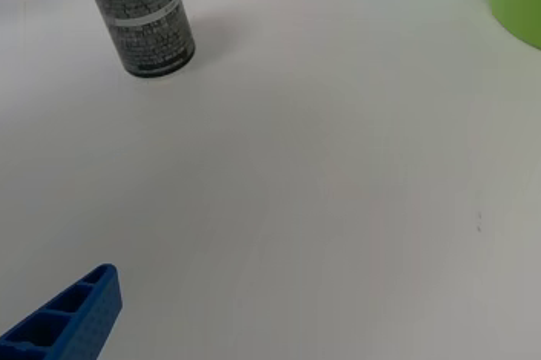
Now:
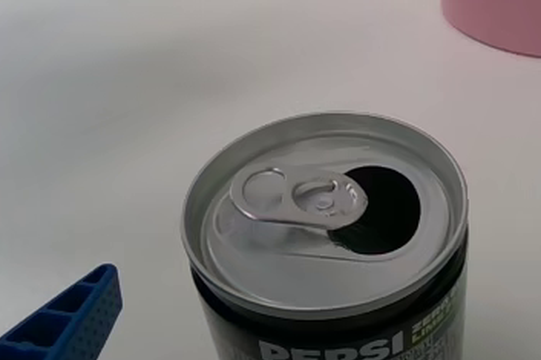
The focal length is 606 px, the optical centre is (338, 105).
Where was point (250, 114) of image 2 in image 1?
out of view
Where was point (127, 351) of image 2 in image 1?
[64, 36]
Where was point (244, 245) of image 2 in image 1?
out of view
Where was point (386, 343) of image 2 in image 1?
out of view
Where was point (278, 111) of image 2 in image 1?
out of view
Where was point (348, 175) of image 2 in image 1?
out of view
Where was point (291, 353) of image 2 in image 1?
out of view
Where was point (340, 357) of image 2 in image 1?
out of view
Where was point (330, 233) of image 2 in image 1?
out of view
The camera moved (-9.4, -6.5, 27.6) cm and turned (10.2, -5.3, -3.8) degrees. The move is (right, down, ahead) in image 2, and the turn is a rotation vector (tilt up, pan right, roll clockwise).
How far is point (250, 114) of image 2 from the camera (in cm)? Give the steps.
Same point in image 1: out of view, so can't triangulate
Depth by eye ~ 31.9 cm
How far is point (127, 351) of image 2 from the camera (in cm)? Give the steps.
Same point in image 1: (64, 36)
Lens distortion: small
Corrected for the turn = (64, 36) rotated by (-10.2, 5.3, 3.8) degrees = (132, 129)
Parallax in y = 129 - 351 = -222 px
Pixels from centre = 129 - 105 = 24 px
Depth = (focal length * move down - pixels from centre * move ahead) / parallax = (606 * (-6.5) - 24 * 27.6) / (-222) = (-3939 - 662.4) / (-222) = -4601.4 / (-222) = 20.7 cm
